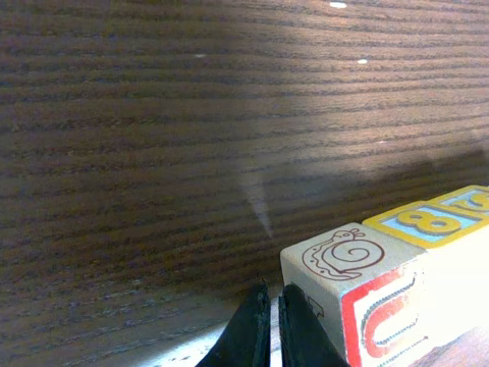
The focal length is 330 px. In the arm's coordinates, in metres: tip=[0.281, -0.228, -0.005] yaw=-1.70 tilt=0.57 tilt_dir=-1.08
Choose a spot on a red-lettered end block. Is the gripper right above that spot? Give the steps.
Red-lettered end block: pixel (356, 291)
Going straight down, the gripper lands at: (265, 295)
Error right in the image ≈ 0.009 m
Error up in the image ≈ 0.012 m
Image right, in the arm's axes = (cos(yaw), sin(yaw)) = (cos(-1.70), sin(-1.70)) = (-0.129, -0.992)
Image up, in the arm's axes = (-sin(yaw), cos(yaw)) = (0.992, -0.129)
Move = error right × image right + error up × image up = 0.009 × (-0.129, -0.992) + 0.012 × (0.992, -0.129) = (0.011, -0.010) m
Target = tip + move = (0.281, -0.228) + (0.011, -0.010) = (0.292, -0.238) m
Length of the move = √(0.011² + (-0.010)²) = 0.015 m
Lined up (within 0.02 m)? 0.015 < 0.02, so yes
